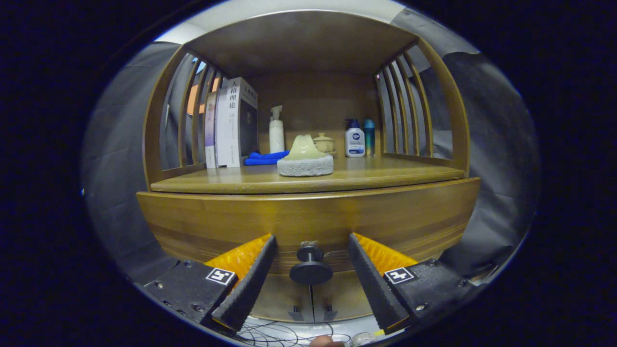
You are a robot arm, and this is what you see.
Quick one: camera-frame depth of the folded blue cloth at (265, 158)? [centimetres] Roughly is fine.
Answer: 35
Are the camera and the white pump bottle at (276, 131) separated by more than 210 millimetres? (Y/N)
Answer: Y
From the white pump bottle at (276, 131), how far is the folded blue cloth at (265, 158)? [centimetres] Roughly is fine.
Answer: 13
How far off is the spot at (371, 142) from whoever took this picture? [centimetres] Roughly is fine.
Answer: 47
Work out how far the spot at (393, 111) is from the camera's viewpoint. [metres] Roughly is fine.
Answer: 0.37
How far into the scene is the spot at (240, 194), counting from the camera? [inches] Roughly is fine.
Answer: 6
